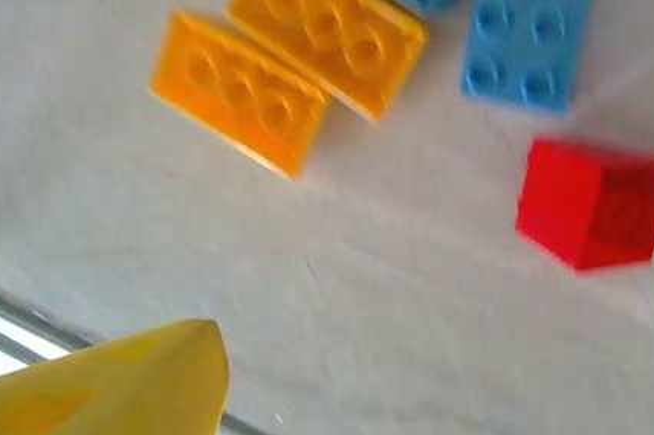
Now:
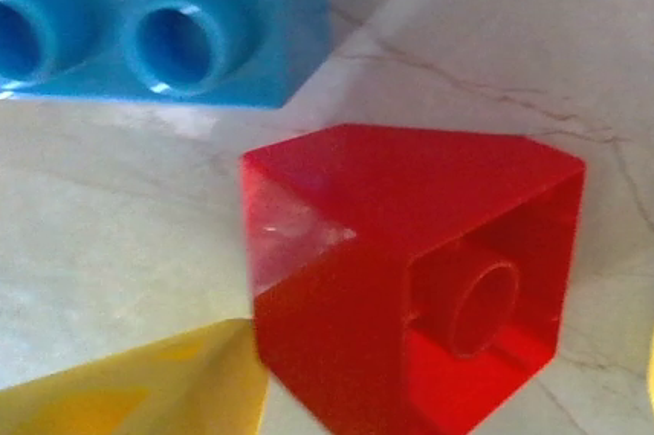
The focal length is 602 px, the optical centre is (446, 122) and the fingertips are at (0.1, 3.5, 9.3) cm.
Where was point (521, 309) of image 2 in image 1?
[638, 224]
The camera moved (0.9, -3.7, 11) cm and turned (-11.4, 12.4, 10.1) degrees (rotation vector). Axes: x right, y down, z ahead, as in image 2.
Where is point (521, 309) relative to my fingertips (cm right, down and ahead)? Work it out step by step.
Same point in image 1: (638, 224)
Lens distortion: small
Without the rotation = (638, 224) rotated by (11.4, -12.4, -10.1) degrees = (505, 79)
Disparity in y = 79 - 309 = -230 px
Pixels from centre = 79 - 122 = -43 px
Depth = (focal length * move down - pixels from centre * move ahead) / disparity = (602 * (-3.7) - (-43) * 11) / (-230) = (-2227.4 - (-473)) / (-230) = -1754.4 / (-230) = 7.6 cm
Right of the camera = (x - centre x) * depth / focal length = (521 - 446) * 7.6 / 602 = 0.9 cm
Down from the camera = (y - centre y) * depth / focal length = (309 - 122) * 7.6 / 602 = 2.4 cm
From the fingertips = (right, down, depth) - fingertips = (0.9, 2.4, 7.6) - (0.1, 3.5, 9.3) = (0.8, -1.1, -1.7) cm
Is that point where the fingertips would close? maybe
